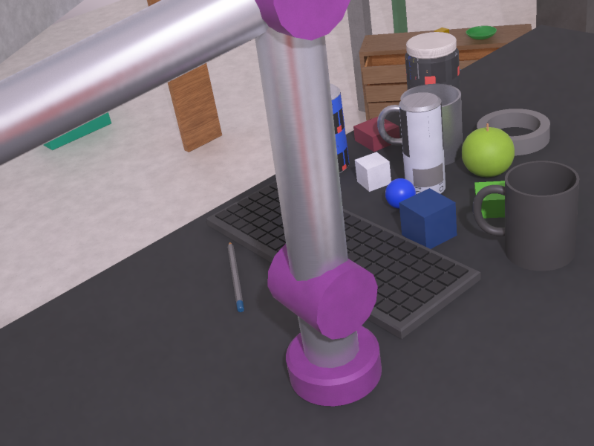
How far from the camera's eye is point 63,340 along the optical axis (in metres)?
0.893

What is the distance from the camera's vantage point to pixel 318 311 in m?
0.674

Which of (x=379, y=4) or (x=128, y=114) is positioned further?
(x=379, y=4)

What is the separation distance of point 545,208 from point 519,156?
0.921ft

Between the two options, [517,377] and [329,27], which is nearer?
[329,27]

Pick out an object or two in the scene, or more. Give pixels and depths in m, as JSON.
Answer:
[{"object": "mug", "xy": [536, 217], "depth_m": 0.836}, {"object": "ball", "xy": [399, 192], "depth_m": 0.997}]

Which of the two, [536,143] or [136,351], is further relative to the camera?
[536,143]

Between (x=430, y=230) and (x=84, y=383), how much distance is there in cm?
42.9

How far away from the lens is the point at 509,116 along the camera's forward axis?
115.9 centimetres

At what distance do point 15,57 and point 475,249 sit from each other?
4.524 metres

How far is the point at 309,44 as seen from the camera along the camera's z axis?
57.7cm

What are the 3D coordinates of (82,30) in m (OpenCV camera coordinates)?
(-1.420, -1.277, 5.138)

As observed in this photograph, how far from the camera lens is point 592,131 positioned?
1120mm

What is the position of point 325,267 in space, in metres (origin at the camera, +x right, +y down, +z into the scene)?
(0.025, 0.039, 0.679)

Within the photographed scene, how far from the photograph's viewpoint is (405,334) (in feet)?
2.657

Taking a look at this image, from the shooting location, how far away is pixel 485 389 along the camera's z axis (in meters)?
0.735

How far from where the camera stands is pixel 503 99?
125.2cm

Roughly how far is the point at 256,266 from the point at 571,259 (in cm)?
37.0
